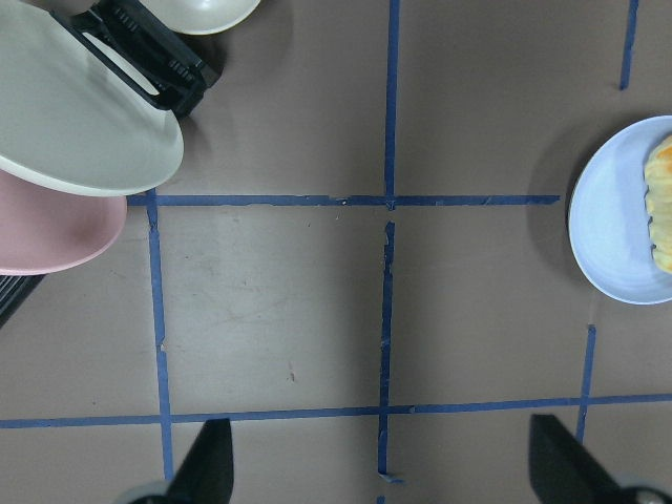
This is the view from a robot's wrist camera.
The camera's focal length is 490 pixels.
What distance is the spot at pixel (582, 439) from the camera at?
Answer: 59.2 cm
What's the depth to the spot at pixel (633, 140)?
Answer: 51.1 cm
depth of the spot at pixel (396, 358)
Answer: 54.7 cm
